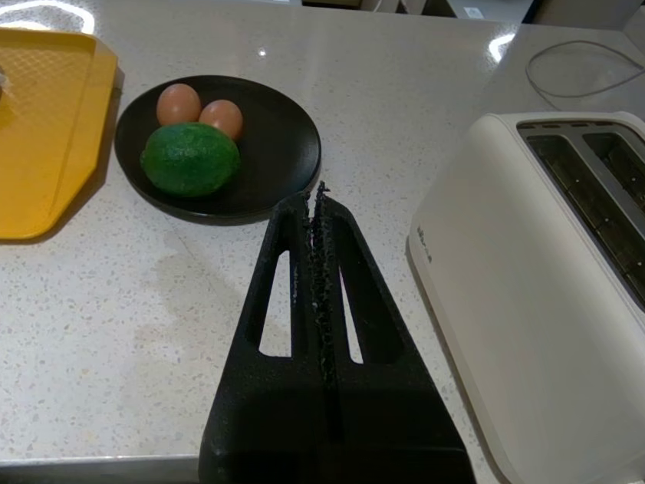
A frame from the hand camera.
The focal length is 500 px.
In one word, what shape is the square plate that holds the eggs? Round
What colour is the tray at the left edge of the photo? Yellow-orange
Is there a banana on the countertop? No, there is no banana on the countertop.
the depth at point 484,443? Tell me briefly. The camera is 37.2 centimeters from point 484,443.
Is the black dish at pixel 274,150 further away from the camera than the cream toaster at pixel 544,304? Yep
